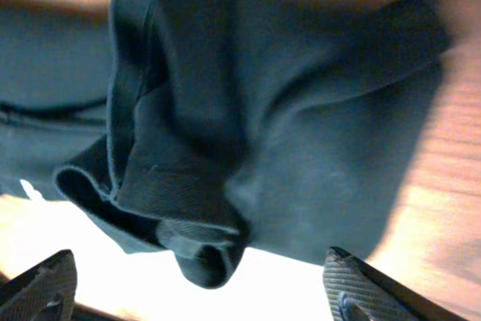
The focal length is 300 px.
For the jaws to reach the navy garment at <268, 95>, they need to travel 4 cm to the right, 4 cm up and 8 cm forward.
